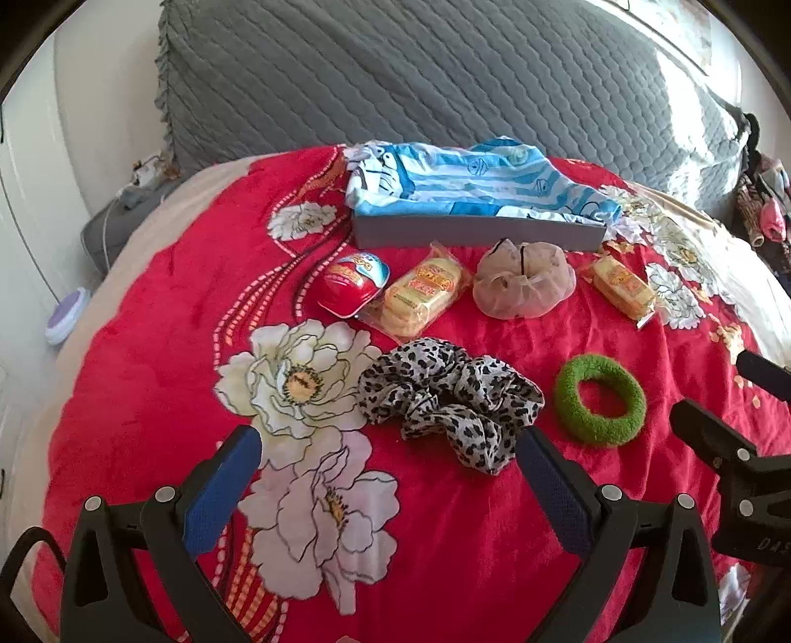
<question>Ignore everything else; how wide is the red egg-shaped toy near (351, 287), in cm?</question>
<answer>6.0 cm.</answer>
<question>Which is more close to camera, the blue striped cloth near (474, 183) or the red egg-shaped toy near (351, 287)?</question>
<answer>The red egg-shaped toy.</answer>
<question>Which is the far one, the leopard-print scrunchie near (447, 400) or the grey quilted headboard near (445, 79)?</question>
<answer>The grey quilted headboard.</answer>
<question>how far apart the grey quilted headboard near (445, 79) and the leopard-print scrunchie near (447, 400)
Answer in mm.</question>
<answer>690 mm.</answer>
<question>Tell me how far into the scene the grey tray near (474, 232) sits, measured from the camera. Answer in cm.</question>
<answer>29.5 cm.</answer>
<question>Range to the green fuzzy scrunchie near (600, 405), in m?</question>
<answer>0.179 m.</answer>
